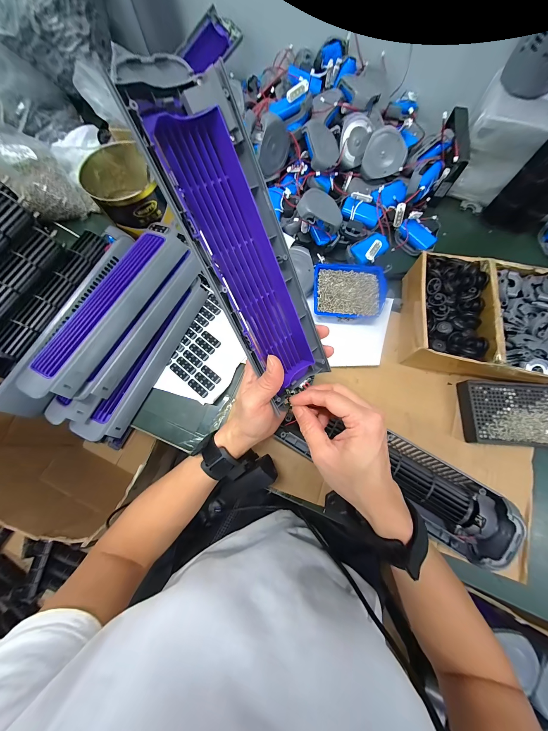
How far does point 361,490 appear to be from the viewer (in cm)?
21.2

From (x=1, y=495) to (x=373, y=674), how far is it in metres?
0.837

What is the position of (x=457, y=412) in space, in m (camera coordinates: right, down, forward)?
(0.276, 0.070, 0.373)

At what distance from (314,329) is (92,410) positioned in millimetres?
327

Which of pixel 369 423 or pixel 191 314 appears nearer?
pixel 369 423

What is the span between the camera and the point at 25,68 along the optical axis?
0.492m

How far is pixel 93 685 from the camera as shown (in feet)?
0.504

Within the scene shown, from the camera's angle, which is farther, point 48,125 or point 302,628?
point 48,125

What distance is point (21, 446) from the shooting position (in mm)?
719

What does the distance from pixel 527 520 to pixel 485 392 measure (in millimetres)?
170

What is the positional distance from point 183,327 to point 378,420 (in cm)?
33.4

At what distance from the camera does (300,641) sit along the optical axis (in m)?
0.183

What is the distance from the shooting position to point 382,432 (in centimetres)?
21.2

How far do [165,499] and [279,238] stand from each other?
0.299m

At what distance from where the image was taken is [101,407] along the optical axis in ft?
1.165

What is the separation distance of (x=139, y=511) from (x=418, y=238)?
0.590 metres

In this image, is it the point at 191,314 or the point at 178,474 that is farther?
the point at 191,314

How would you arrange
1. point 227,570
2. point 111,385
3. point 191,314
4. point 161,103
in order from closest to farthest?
point 161,103
point 227,570
point 111,385
point 191,314

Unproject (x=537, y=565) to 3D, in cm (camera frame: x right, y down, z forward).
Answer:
(33.4, 25.3, 31.4)

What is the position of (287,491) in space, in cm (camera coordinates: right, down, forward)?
(1.8, 17.7, 34.8)

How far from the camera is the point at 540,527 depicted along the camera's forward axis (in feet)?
1.088

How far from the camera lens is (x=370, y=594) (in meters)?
0.312

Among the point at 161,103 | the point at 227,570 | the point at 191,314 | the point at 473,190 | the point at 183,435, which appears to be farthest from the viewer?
the point at 473,190
